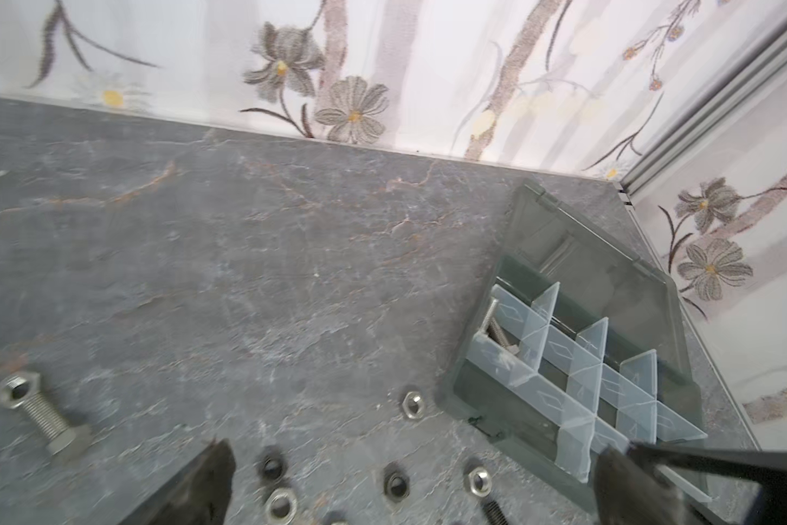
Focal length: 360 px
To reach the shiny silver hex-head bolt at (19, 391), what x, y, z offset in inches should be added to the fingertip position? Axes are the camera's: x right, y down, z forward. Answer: (-11.5, 1.7, 6.9)
